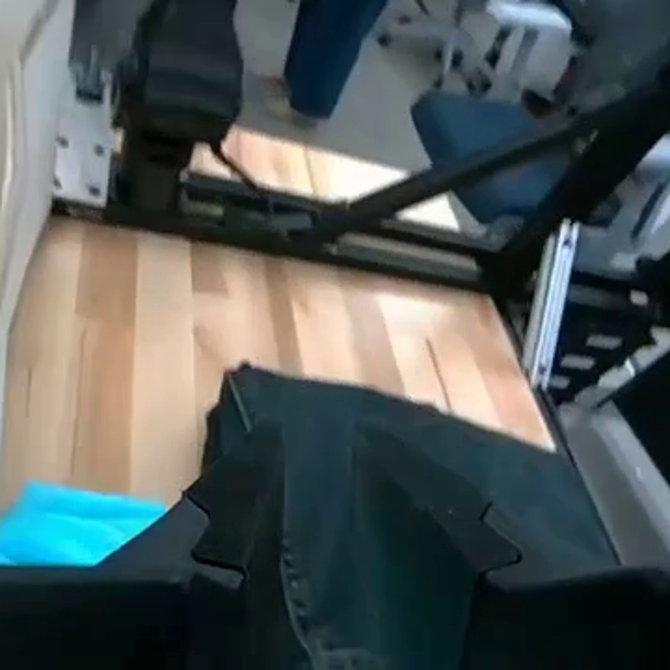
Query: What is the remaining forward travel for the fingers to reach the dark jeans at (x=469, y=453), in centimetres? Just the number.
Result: 25.8
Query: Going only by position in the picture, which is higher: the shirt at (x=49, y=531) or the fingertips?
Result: The fingertips.
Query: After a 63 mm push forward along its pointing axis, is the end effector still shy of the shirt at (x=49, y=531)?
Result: Yes.
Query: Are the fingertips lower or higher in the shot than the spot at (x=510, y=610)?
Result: Higher.
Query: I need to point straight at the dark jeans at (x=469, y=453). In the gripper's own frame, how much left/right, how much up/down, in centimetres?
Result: 13.0 to the right, 15.4 down
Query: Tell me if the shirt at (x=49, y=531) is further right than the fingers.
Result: No.
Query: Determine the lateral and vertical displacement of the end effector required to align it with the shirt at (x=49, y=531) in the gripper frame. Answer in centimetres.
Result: 10.9 to the left, 12.4 down
